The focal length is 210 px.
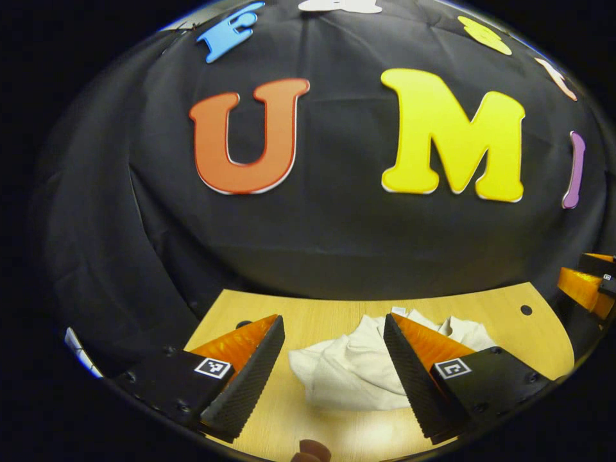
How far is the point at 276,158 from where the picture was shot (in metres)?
0.364

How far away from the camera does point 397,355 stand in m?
0.101

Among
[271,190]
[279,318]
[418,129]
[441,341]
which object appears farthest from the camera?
[271,190]

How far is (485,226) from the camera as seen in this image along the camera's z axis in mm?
310

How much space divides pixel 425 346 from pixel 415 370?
2.1 centimetres

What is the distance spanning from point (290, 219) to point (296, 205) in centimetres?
3.5

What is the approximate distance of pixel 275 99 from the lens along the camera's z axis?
1.019ft

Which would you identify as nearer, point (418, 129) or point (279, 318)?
point (279, 318)

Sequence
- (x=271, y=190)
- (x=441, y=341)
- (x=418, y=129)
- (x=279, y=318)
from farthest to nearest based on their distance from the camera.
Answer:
(x=271, y=190) > (x=418, y=129) > (x=279, y=318) > (x=441, y=341)

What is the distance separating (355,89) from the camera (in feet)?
0.892

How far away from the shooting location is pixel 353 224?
39.0 cm

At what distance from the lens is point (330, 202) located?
38.1 cm

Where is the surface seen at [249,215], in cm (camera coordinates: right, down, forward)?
(-12.3, -3.6, 41.5)

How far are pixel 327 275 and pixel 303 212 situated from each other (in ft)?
0.576

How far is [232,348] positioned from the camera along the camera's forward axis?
0.097 m

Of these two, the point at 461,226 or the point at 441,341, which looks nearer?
the point at 441,341

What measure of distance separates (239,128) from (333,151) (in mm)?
198

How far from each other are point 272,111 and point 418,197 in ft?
1.082

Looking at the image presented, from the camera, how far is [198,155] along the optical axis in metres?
0.379

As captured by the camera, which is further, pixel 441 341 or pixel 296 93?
pixel 296 93

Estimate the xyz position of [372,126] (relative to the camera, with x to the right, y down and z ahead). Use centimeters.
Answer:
(10.3, -20.7, 29.8)

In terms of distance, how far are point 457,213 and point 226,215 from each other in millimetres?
477

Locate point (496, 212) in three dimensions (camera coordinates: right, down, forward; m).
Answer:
(0.389, -0.049, 0.292)
